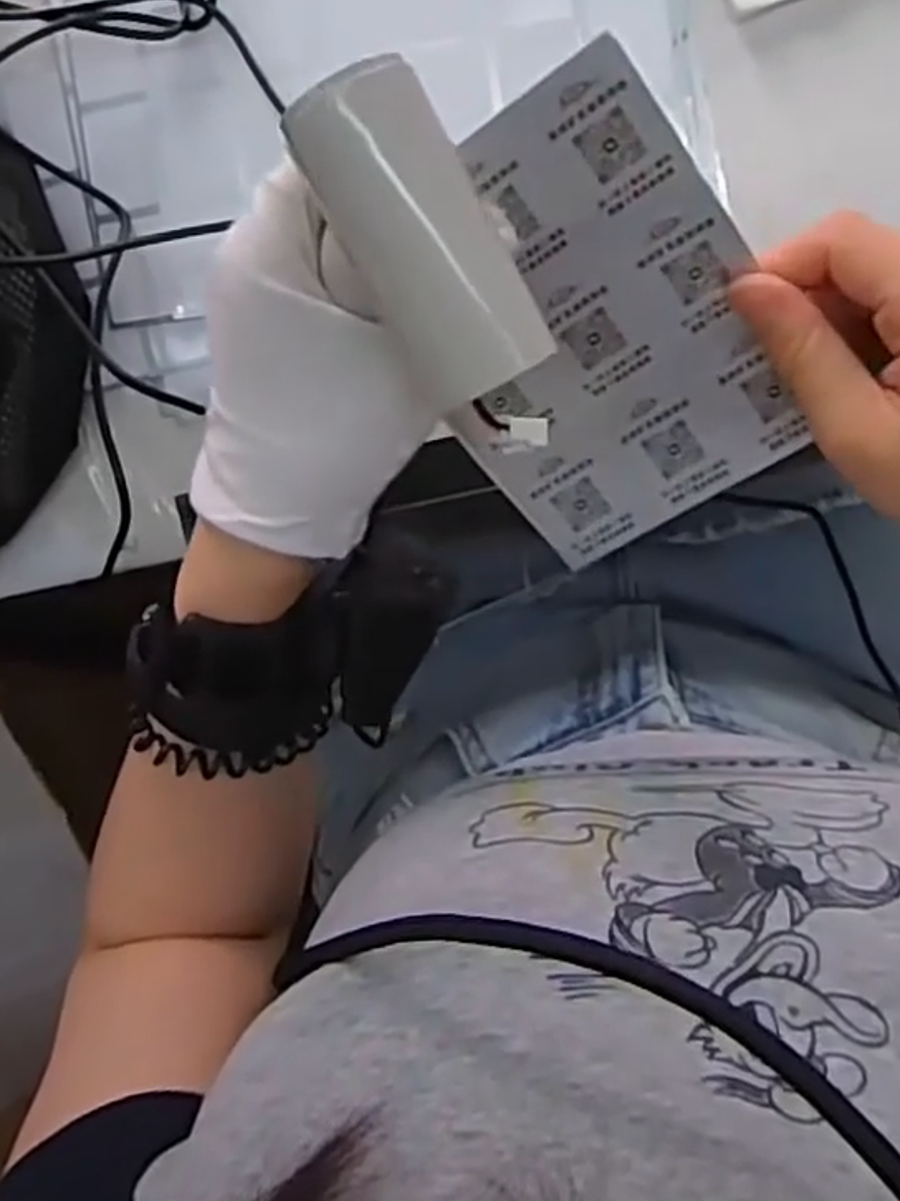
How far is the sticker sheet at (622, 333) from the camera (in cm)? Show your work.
Edges: (490, 119), (701, 505)
Physical size ≈ 12.9 cm
Size in pixels = √((701 - 490)² + (505 - 119)²) = 440 px
Focal length ≈ 1030 px
Depth = focal length · physical size / size in pixels = 1030 · 12.9 / 440 = 30.2 cm
